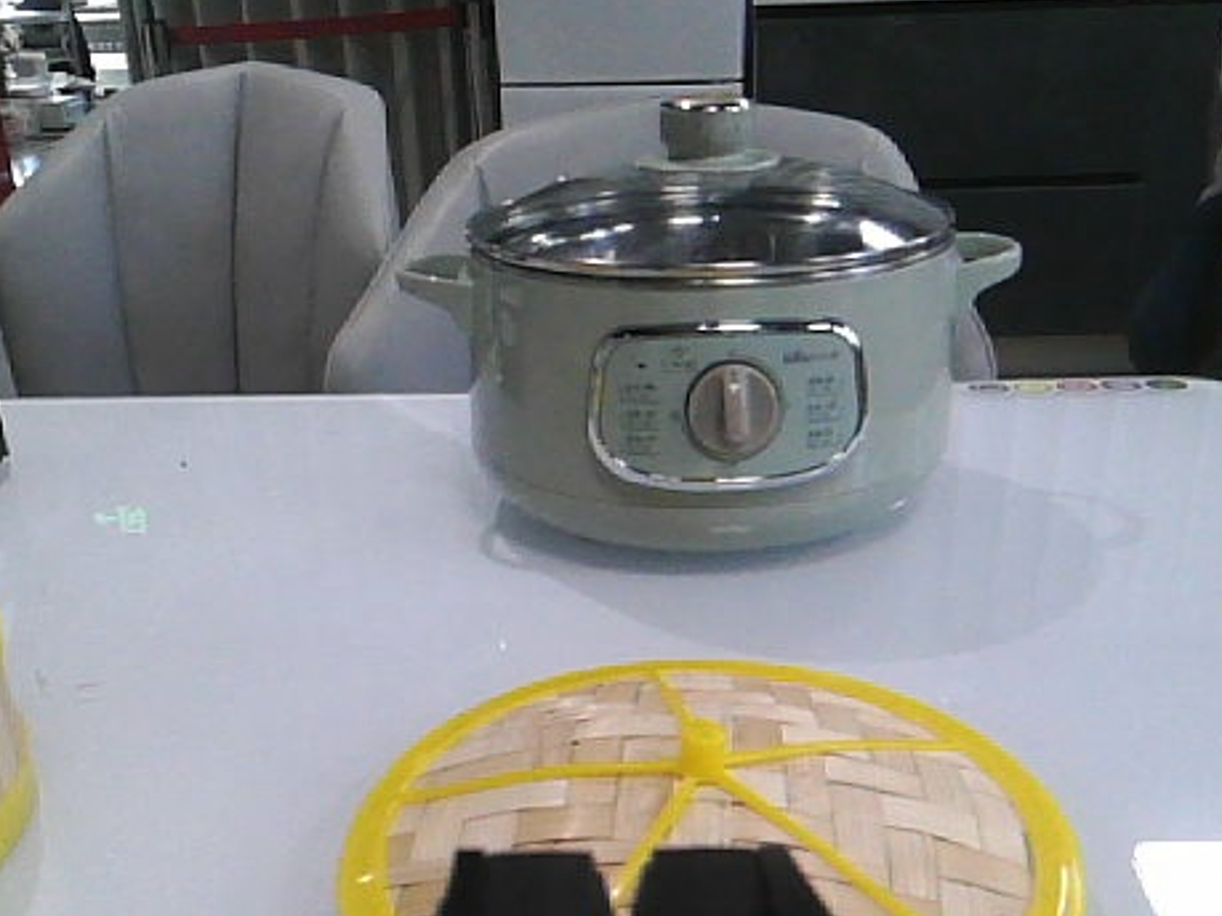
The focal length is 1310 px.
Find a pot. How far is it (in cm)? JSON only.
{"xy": [709, 328], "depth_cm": 55.0}
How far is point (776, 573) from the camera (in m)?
0.613
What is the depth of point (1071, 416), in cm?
80.7
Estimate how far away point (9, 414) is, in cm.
87.4
